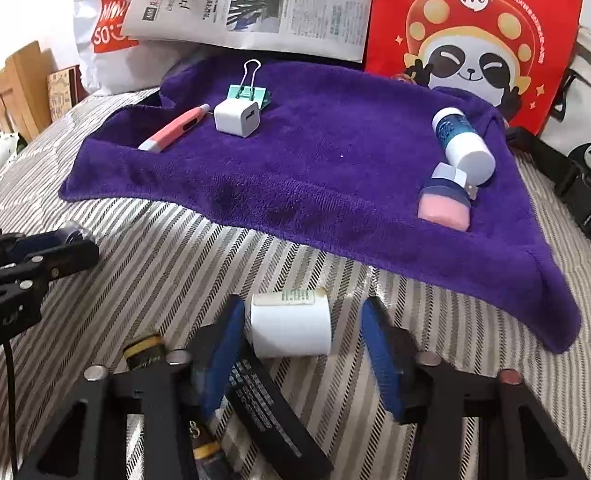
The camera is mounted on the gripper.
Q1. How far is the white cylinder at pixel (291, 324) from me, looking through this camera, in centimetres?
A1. 11.2 cm.

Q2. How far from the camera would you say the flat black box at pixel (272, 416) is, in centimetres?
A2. 9.8 cm.

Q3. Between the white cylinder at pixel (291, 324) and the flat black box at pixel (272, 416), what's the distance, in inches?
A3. 1.5 in.

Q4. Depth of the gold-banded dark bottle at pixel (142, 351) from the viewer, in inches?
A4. 4.4 in.

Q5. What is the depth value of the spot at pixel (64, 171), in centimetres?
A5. 21.7 cm.

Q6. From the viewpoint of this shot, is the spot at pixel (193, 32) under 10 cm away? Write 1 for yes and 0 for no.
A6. 0

